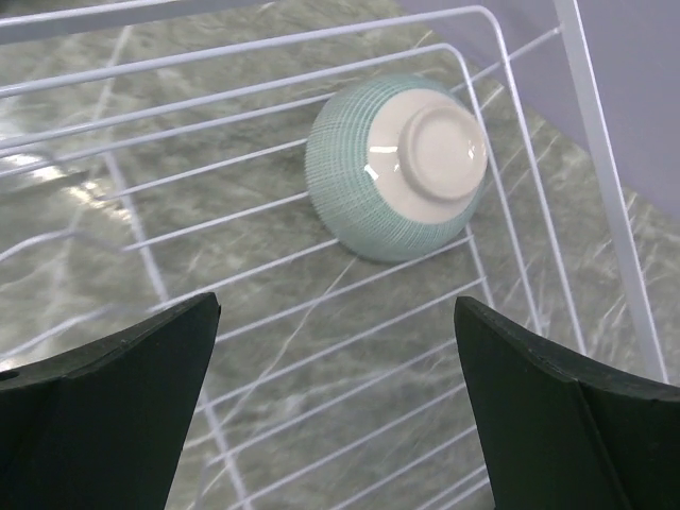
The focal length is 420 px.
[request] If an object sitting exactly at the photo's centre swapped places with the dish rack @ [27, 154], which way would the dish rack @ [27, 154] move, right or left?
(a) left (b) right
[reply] b
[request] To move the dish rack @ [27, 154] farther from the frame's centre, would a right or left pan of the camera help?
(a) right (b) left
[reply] a
